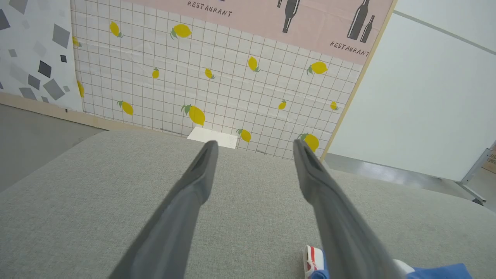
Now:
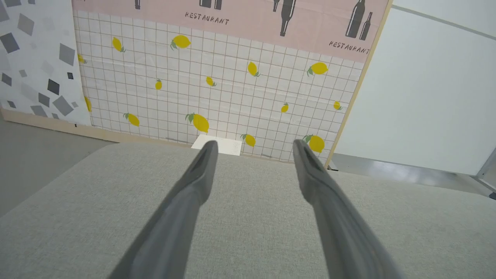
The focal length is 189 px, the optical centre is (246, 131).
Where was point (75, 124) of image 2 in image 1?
[66, 110]
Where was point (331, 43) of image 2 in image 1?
[332, 43]
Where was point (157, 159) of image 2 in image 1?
[155, 148]
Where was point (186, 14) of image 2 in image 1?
[189, 3]
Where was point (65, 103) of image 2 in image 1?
[56, 86]
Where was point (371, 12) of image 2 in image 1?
[373, 15]
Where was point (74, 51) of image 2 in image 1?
[69, 33]
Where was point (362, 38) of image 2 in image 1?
[363, 40]
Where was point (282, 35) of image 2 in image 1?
[284, 31]
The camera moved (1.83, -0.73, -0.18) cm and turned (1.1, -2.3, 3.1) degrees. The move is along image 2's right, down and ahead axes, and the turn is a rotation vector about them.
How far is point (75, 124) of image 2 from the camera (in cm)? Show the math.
In image 1: (66, 110)
Lens distortion: too large to triangulate
Depth by eye ≈ 100.1 cm
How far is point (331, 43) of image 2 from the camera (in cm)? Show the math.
In image 1: (332, 43)
Lens distortion: small
With the camera's turn undone = (332, 43) rotated by (-1.1, 2.3, -3.1) degrees = (336, 41)
Disparity in x = 336 - 331 = 5 px, too small to triangulate
Depth by eye ≈ 77.3 cm
